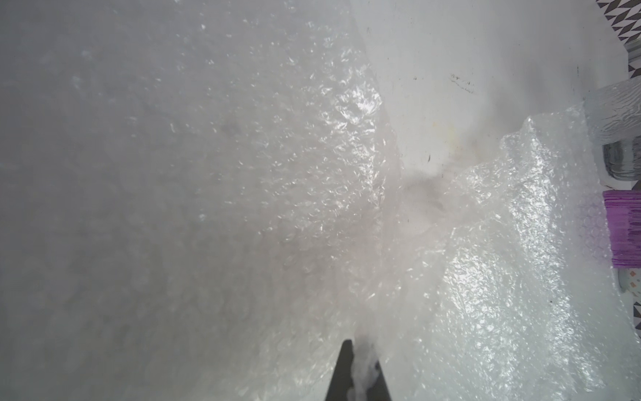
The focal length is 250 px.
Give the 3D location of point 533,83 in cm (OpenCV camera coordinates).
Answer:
(25.7, -13.2, 28.0)

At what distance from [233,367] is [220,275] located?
42 mm

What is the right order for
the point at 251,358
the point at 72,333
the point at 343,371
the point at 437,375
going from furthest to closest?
1. the point at 437,375
2. the point at 251,358
3. the point at 72,333
4. the point at 343,371

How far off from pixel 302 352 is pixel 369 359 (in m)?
0.068

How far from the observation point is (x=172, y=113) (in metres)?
0.111

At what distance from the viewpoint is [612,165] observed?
0.396 meters

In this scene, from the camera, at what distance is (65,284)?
95 mm

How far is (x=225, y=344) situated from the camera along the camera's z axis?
118mm

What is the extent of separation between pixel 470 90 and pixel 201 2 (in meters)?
0.222

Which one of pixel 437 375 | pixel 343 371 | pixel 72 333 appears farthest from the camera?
pixel 437 375

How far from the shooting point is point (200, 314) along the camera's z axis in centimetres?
11.3

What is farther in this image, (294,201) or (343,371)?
(294,201)

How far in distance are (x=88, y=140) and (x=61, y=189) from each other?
19mm

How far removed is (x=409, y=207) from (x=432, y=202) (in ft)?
0.083

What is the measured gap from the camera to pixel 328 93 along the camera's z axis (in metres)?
0.142

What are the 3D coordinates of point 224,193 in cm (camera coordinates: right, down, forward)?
(-4.4, -0.3, 11.7)

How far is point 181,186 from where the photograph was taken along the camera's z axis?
110 mm

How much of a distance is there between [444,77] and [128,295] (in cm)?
25.0

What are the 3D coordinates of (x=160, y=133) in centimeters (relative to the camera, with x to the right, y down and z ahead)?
(-6.8, -2.6, 10.9)

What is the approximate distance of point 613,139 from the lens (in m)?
0.346

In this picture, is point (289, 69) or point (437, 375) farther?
point (437, 375)

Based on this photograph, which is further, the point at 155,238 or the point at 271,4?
the point at 271,4

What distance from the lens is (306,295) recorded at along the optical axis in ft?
0.438
